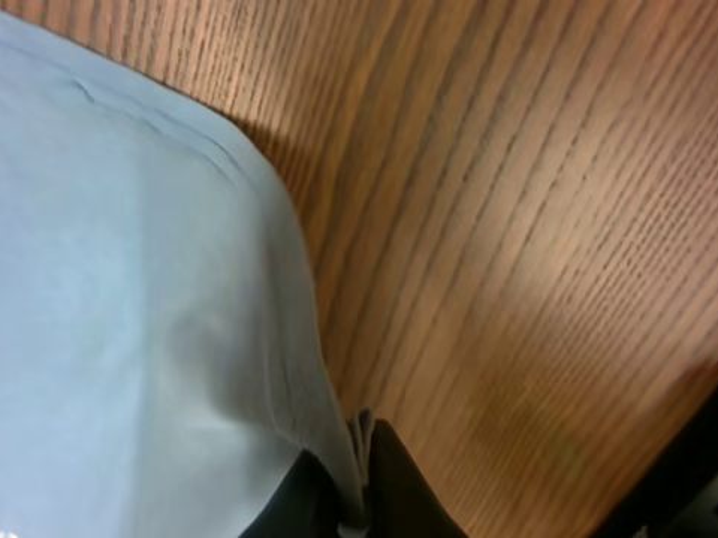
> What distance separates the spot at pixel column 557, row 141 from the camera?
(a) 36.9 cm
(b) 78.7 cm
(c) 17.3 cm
(c)
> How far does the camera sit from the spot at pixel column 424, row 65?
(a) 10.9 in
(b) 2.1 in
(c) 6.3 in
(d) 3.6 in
(c)
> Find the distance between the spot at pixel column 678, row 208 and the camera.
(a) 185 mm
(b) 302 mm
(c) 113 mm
(a)
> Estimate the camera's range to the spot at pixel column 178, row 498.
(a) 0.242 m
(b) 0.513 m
(a)
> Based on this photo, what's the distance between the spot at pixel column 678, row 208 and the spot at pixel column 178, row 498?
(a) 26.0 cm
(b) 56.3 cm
(a)
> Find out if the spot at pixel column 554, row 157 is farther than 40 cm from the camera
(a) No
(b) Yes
(a)
